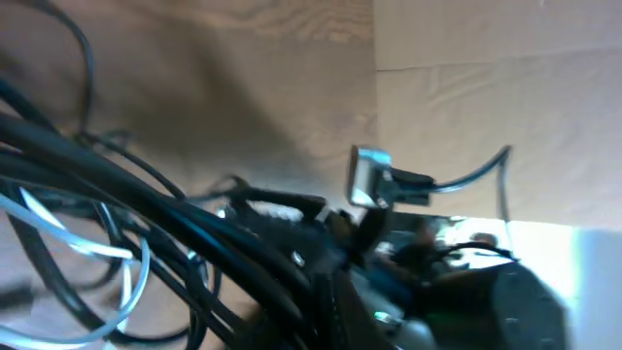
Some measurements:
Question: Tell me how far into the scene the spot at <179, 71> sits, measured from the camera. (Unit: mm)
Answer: Along the camera's viewing axis, the spot at <179, 71> is 323 mm out.

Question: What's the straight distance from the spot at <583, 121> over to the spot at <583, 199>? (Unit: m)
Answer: The distance from the spot at <583, 121> to the spot at <583, 199> is 0.192 m.

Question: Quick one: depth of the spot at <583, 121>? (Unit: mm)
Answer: In camera coordinates, the spot at <583, 121> has a depth of 700 mm.

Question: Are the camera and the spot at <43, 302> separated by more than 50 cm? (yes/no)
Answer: no

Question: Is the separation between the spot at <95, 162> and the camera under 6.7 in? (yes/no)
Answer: yes

